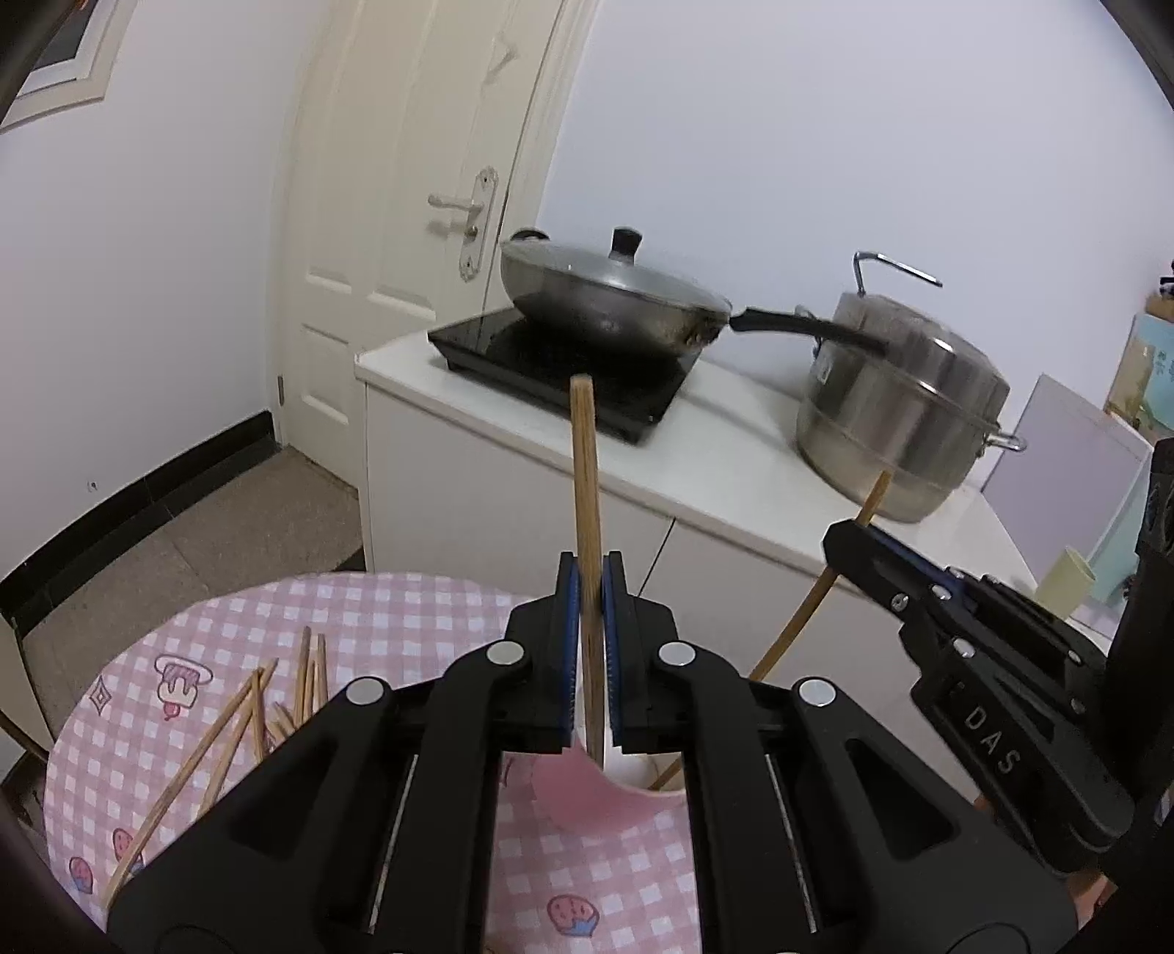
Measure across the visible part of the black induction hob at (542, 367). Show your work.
Real size: about 27.3 cm
Edge pixels: (429, 339), (671, 400)
Size in pixels = sqrt((671 - 429)^2 + (400 - 339)^2) = 250 px
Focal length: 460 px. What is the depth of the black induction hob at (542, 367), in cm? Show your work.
Depth = focal length * real size / size in pixels = 460 * 27.3 / 250 = 50.2 cm
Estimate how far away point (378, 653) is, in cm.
26.3
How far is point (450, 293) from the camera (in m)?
0.940
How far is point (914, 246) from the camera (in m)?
0.582
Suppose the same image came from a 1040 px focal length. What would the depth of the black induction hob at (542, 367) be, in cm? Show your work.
Depth = focal length * real size / size in pixels = 1040 * 27.3 / 250 = 113.6 cm
